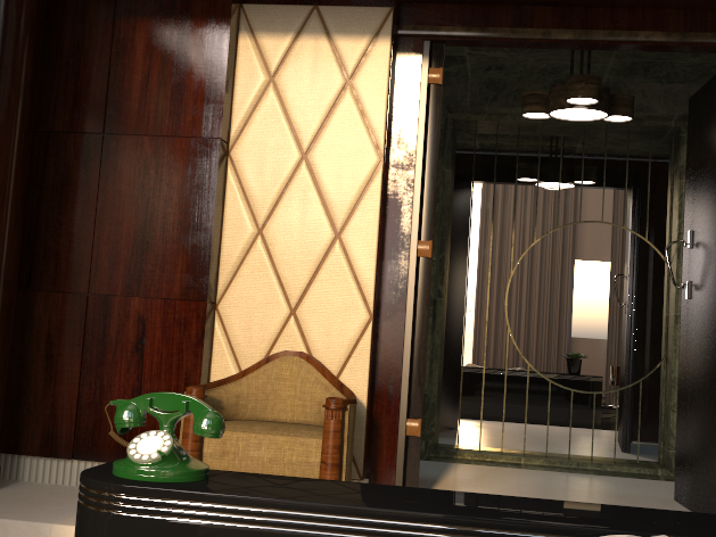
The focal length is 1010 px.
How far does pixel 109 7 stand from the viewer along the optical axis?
3849 millimetres

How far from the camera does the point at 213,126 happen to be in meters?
3.76

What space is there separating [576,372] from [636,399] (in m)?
0.34

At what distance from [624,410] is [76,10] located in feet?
11.3

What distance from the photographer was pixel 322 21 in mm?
3835

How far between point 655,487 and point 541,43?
2.23 m

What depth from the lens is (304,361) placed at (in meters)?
3.64

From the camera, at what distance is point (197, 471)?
1.58 metres

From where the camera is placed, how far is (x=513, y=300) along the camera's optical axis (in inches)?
218

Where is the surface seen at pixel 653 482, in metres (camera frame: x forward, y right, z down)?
(4.96, 1.45, 1.05)

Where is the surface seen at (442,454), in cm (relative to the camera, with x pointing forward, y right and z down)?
(534, 44, 98)

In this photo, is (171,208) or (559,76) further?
(559,76)

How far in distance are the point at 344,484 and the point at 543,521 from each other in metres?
0.36

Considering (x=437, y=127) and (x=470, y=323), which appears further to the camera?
(x=470, y=323)

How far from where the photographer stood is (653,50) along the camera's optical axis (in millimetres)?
3843

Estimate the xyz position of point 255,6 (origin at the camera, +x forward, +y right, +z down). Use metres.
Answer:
(3.87, -0.40, -1.01)

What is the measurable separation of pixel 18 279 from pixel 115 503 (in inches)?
98.8

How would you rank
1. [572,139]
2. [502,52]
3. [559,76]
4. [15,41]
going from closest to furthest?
[15,41] → [502,52] → [559,76] → [572,139]

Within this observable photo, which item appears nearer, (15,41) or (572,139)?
(15,41)

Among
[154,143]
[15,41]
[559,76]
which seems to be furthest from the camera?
[559,76]

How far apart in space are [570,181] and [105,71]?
9.04ft

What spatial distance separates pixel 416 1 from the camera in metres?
3.89

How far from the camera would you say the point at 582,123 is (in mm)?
5382
